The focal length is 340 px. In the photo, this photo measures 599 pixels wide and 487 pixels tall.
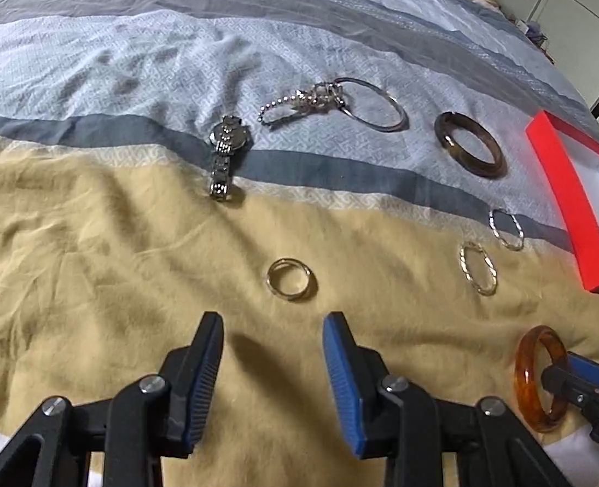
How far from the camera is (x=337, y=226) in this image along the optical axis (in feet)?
0.596

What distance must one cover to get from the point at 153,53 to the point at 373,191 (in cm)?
20.4

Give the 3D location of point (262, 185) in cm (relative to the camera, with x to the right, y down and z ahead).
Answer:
(-2.0, -3.3, 18.6)

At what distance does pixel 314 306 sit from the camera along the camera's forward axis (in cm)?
15.3

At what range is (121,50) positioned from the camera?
217 mm

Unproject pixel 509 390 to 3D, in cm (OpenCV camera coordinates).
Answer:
(12.7, 8.8, 15.8)

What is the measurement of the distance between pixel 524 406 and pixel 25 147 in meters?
0.351

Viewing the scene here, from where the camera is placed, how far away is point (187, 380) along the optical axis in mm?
78

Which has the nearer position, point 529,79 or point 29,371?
point 29,371

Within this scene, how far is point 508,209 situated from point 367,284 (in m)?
0.167

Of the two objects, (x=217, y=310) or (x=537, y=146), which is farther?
(x=537, y=146)

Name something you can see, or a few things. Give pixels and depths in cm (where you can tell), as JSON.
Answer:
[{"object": "twisted gold hoop earring", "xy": [476, 268]}, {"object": "silver metal wristwatch", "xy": [226, 152], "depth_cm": 19.1}, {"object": "dark brown stone bangle", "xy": [469, 145]}, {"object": "twisted silver hoop earring", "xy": [507, 229]}, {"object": "plain gold band ring", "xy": [291, 278]}, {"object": "wide bed", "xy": [70, 204], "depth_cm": 14.5}]

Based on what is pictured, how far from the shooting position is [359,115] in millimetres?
244

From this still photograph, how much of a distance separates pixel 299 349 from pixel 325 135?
14.1 centimetres

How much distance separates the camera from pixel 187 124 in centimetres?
19.4

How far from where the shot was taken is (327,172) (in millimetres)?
201

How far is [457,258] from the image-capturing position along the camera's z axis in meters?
0.195

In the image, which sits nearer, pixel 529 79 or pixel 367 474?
pixel 367 474
